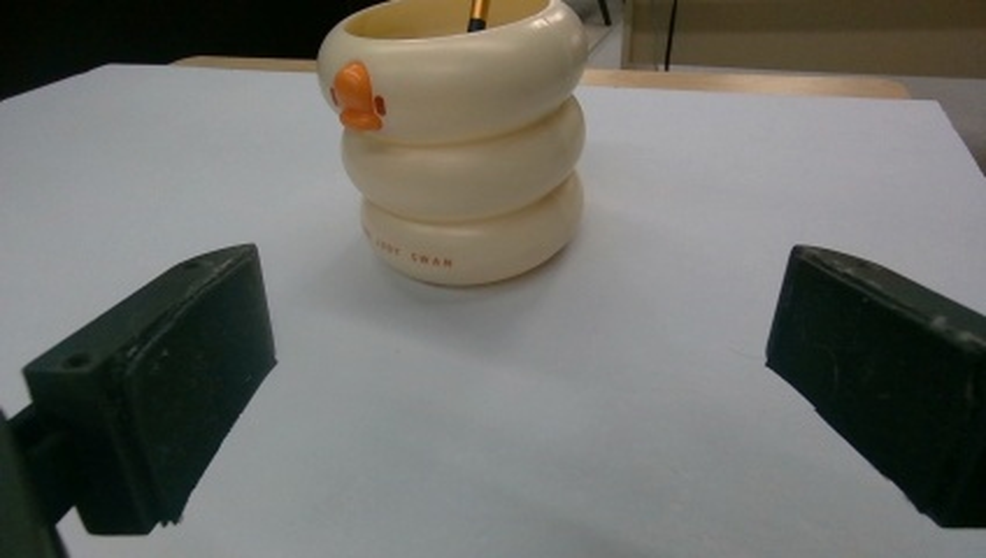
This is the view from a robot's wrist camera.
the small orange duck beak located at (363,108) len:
2 centimetres
